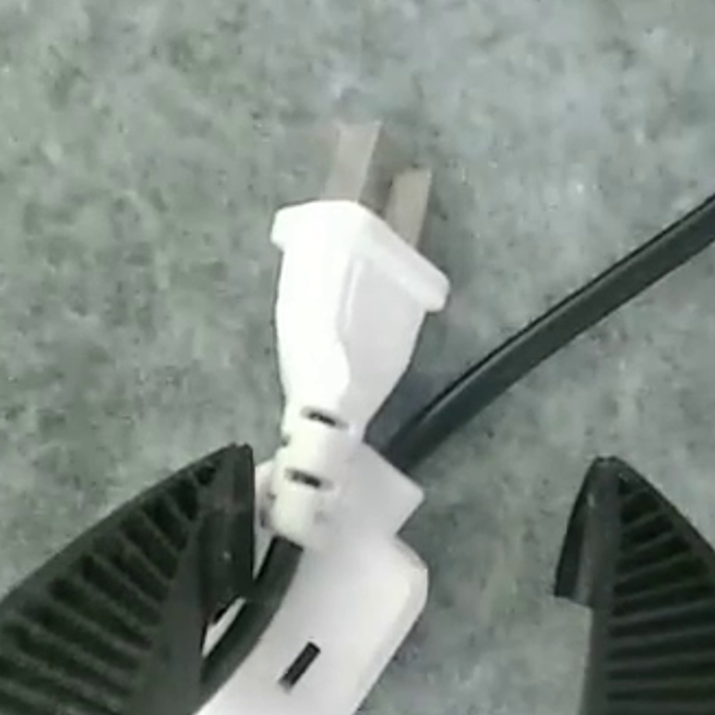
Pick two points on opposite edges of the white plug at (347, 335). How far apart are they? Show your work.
Real size ≈ 1.8 cm
Endpoints: (277, 334), (416, 337)
Size in pixels = √((416 − 277)² + (337 − 334)²) = 139 px
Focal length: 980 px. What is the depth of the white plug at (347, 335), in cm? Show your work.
Distance = focal length × real size ÷ size in pixels = 980 × 1.8 ÷ 139 = 12.7 cm
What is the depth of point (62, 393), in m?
0.137
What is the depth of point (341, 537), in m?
0.124
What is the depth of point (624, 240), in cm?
13.8
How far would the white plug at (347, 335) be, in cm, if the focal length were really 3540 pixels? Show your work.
Distance = focal length × real size ÷ size in pixels = 3540 × 1.8 ÷ 139 = 45.8 cm
